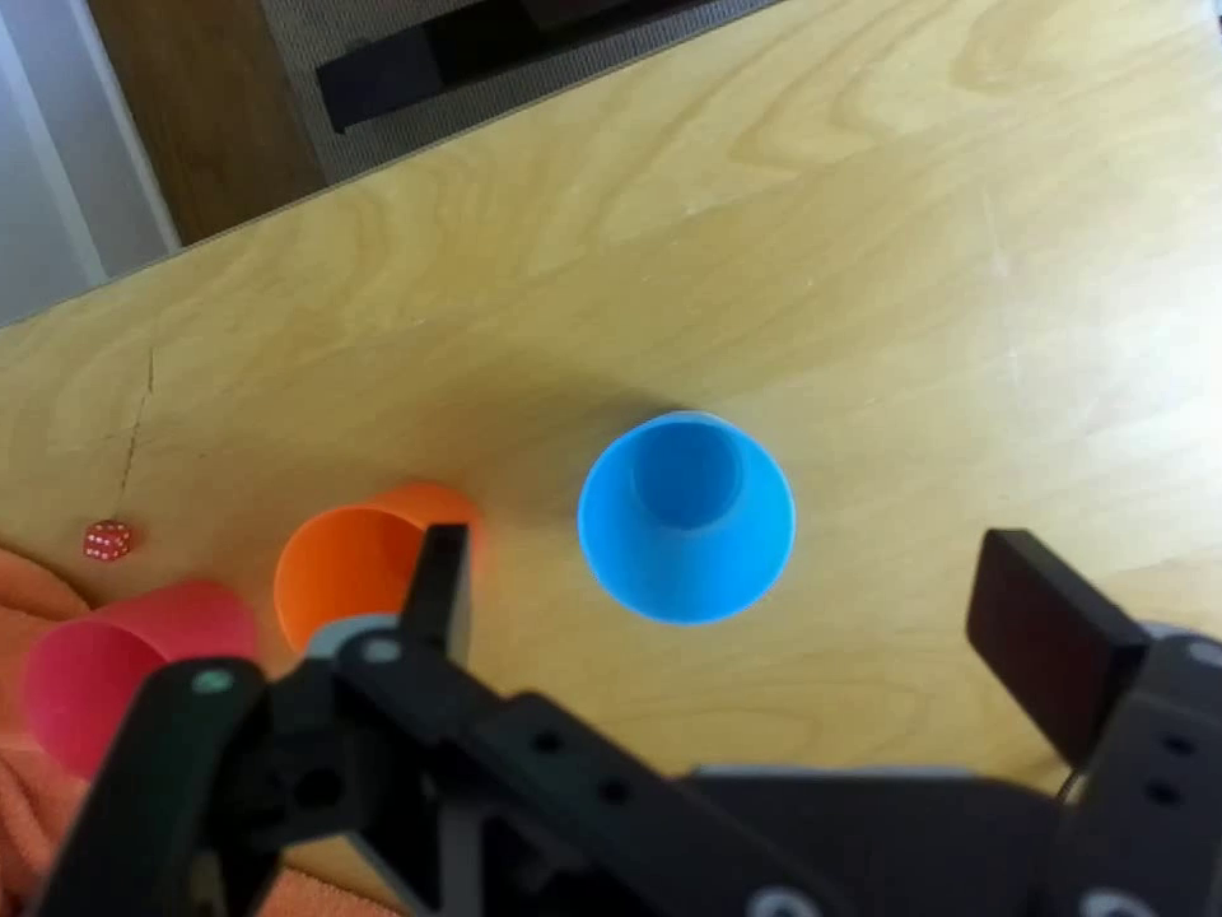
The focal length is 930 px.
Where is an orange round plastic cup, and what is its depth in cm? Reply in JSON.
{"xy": [335, 568], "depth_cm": 39.5}
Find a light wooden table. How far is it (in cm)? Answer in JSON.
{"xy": [933, 256], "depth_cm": 37.6}
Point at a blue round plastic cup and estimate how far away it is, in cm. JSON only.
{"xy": [688, 559], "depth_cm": 38.4}
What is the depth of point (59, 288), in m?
1.024
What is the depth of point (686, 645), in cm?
43.2
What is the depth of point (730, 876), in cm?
7.2
